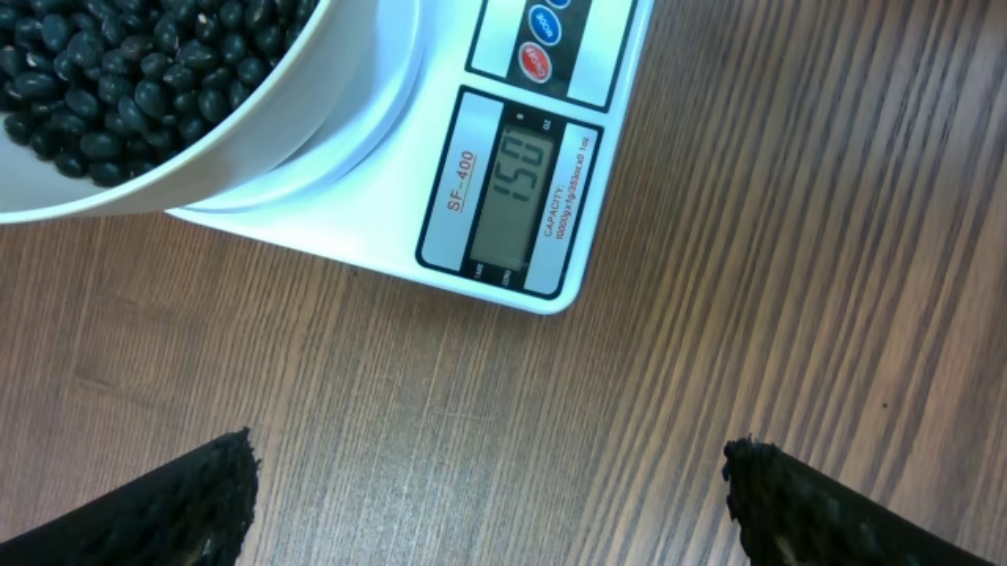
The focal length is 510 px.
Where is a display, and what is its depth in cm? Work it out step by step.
Pixel: (509, 217)
Opposite edges: (495, 265), (531, 131)
Size in pixels = sqrt((531 - 495)**2 + (265 - 131)**2) = 139 px
Real size ~ 5.1 cm
Distance = focal length * real size / size in pixels = 510 * 5.1 / 139 = 18.7 cm
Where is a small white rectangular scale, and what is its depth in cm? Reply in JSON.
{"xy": [463, 211], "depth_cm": 18.7}
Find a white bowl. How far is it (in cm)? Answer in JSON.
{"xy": [277, 118], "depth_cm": 11.8}
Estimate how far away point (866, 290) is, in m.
0.20
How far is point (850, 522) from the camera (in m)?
0.07
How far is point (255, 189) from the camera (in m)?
0.17
